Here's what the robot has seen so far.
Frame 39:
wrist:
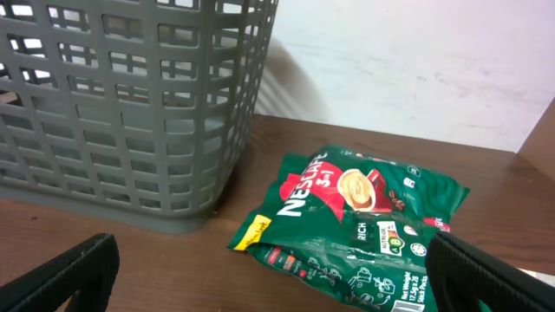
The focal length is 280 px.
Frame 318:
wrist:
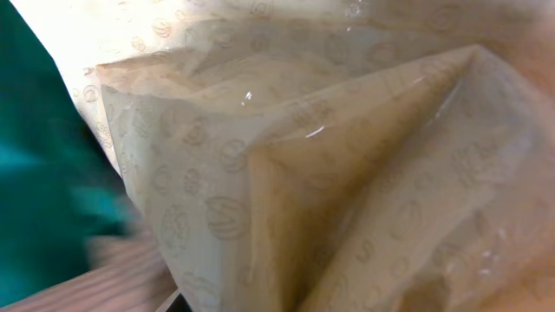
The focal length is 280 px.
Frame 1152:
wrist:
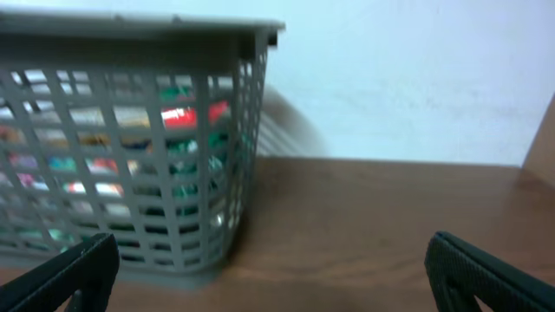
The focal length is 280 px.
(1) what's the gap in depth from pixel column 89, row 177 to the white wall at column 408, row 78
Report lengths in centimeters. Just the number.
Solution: 33.0
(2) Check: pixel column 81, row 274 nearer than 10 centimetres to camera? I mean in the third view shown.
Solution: yes
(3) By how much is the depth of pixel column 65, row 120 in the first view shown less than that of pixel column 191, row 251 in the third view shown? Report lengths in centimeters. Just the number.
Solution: 5.6
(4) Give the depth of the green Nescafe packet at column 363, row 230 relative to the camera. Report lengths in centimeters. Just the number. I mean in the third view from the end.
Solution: 26.0
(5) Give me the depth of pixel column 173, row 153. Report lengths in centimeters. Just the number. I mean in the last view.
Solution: 22.0
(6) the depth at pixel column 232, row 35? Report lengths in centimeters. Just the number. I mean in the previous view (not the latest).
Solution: 9.2
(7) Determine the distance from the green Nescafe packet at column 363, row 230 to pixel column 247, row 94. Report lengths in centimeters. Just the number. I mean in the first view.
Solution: 18.2
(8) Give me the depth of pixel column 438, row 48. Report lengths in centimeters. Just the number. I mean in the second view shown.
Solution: 8.0
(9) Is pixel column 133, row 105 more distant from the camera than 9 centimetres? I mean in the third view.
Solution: yes
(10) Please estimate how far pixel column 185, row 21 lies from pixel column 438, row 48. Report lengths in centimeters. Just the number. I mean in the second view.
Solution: 8.0
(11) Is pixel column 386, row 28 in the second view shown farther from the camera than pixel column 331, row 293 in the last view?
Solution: no
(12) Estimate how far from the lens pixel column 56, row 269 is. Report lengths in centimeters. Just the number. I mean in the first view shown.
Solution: 7.0
